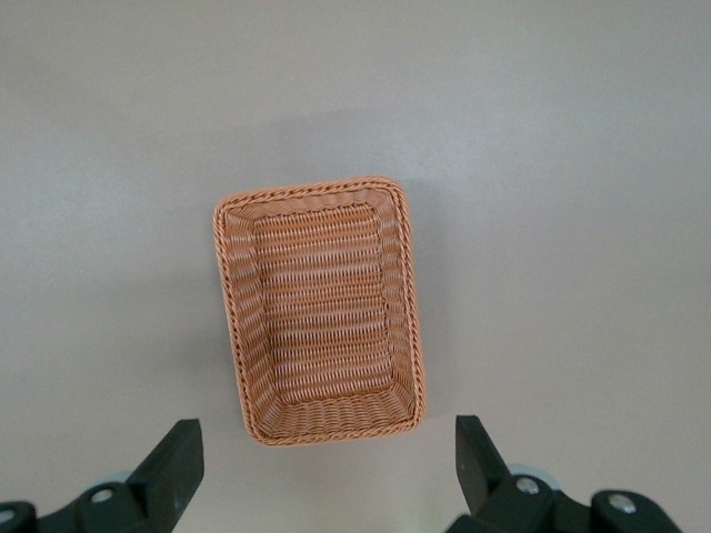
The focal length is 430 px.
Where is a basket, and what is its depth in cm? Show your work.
Pixel: (314, 258)
Endpoints: (306, 185), (338, 440)
Apparent size = √((338 − 306)² + (440 − 185)²) = 257 px
True size ≈ 33.8 cm
Depth = focal length × true size / apparent size = 430 × 33.8 / 257 = 56.6 cm
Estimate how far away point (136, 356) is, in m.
0.627
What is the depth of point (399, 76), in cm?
56.5
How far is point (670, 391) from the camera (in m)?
0.620
